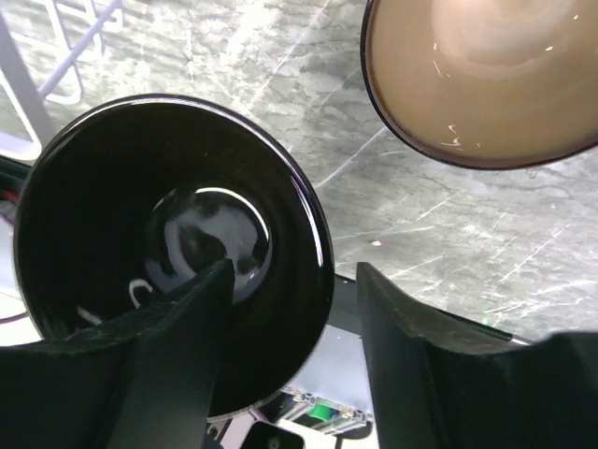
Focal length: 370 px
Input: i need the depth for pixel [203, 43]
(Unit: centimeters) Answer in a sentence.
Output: Pixel [203, 43] sits 22.3 cm from the camera.
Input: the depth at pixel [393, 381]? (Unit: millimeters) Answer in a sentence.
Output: The depth of pixel [393, 381] is 85 mm.
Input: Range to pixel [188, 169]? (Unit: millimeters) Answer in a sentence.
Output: Pixel [188, 169] appears at a camera distance of 143 mm.
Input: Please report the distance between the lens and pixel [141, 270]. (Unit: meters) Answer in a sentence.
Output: The camera sees pixel [141, 270] at a depth of 0.157 m.
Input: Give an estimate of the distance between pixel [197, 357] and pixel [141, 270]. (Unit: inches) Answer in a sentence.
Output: The distance of pixel [197, 357] from pixel [141, 270] is about 2.7 in.
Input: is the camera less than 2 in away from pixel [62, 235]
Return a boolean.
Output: false
